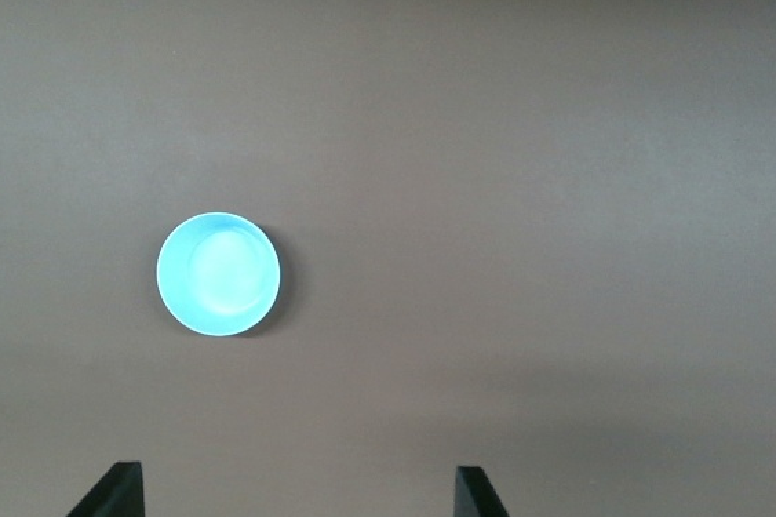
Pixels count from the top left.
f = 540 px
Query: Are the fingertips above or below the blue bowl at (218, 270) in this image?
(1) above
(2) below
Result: (2)
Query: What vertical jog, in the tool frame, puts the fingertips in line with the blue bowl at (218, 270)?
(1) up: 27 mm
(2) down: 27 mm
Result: (1)
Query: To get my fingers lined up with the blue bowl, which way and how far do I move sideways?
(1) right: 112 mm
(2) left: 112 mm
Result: (2)
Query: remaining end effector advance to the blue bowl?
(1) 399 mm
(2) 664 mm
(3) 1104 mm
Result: (1)
